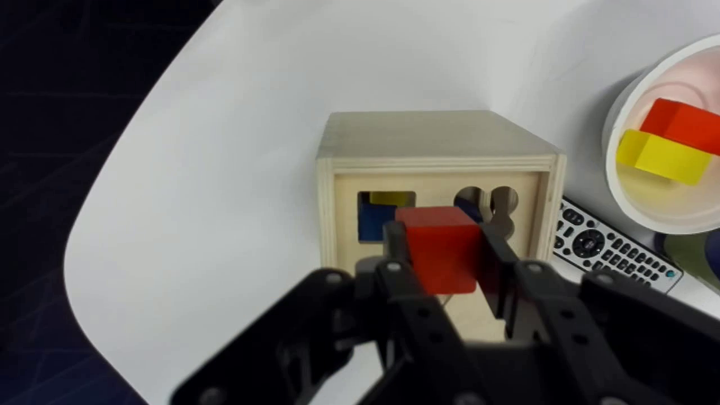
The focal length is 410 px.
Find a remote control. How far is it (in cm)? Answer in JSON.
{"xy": [618, 247], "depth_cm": 38.6}
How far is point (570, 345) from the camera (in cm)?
8.6
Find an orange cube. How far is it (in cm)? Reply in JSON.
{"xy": [442, 256], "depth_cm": 16.0}
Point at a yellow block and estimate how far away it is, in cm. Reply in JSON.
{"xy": [664, 157], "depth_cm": 33.6}
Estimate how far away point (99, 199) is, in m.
0.370
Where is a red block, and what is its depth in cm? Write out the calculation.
Position in the image: (686, 127)
Edges: (679, 142), (691, 106)
Size in the image = √((691 − 679)² + (142 − 106)²) = 38 px
Physical size ≈ 2.9 cm
Depth = focal length × physical size / size in the image = 410 × 2.9 / 38 = 31.3 cm
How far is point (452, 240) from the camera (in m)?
0.159
